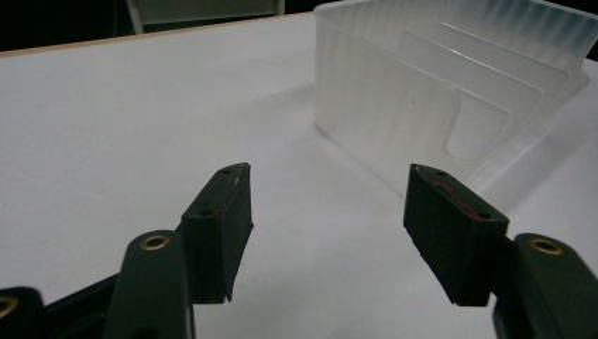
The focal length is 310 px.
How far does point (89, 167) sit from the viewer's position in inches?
8.32

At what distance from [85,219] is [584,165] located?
1.266 ft

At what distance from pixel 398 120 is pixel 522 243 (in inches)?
5.06

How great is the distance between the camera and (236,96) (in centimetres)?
29.1

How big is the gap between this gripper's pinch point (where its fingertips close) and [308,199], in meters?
0.095

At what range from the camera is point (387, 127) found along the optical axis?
0.195 meters

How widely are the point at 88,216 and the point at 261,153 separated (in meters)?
0.119

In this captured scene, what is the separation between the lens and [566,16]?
0.881 ft

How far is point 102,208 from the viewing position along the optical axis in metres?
0.188

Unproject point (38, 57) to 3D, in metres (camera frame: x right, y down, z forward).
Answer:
(-0.267, -0.115, 0.312)

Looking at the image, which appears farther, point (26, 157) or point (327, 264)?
point (26, 157)

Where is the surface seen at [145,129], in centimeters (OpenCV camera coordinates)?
(-12.3, -3.2, 24.5)

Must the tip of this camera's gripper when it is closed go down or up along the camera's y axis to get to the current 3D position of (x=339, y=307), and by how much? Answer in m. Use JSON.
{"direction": "down", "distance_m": 0.064}

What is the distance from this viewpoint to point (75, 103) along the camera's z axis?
0.261 metres

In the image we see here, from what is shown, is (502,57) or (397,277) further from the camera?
(502,57)

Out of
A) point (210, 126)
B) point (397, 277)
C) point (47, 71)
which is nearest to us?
point (397, 277)

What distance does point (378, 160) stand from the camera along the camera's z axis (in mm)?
217

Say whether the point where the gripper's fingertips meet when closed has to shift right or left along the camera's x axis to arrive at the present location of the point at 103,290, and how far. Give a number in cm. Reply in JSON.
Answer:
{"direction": "left", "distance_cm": 4.9}

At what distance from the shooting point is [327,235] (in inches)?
7.44

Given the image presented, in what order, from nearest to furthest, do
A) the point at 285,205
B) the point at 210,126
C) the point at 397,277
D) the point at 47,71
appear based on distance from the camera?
the point at 397,277 < the point at 285,205 < the point at 210,126 < the point at 47,71

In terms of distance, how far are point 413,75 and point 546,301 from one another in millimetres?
133

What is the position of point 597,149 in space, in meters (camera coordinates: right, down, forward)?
(0.279, -0.019, 0.285)

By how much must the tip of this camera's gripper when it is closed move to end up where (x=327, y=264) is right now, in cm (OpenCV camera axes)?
(0.7, 4.7, 6.1)

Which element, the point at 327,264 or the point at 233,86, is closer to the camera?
the point at 327,264

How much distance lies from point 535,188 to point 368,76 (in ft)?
0.546

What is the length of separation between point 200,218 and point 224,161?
16.2cm

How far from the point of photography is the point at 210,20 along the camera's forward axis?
166.8cm
